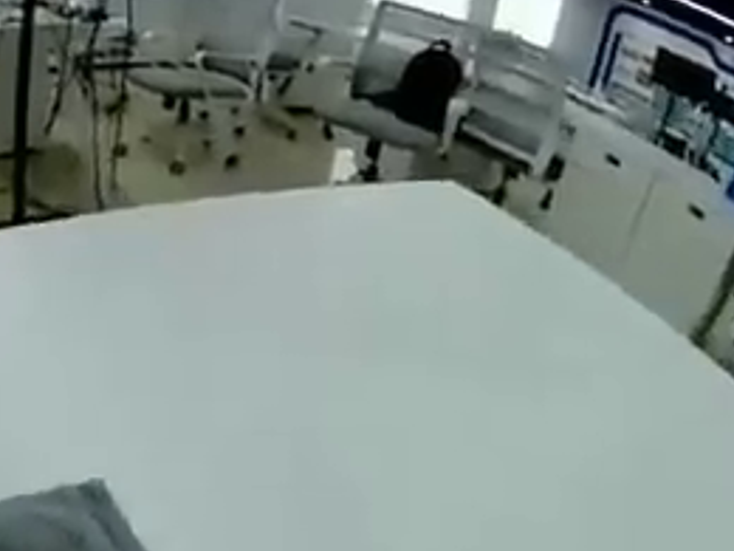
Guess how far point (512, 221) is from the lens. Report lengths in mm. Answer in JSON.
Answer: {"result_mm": 832}
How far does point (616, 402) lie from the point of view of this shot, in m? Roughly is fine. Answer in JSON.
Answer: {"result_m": 0.50}
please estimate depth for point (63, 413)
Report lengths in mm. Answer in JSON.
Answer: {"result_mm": 292}
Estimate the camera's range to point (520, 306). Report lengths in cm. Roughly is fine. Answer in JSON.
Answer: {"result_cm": 60}
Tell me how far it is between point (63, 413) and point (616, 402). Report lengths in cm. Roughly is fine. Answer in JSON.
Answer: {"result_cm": 45}
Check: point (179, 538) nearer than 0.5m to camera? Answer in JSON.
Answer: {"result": true}
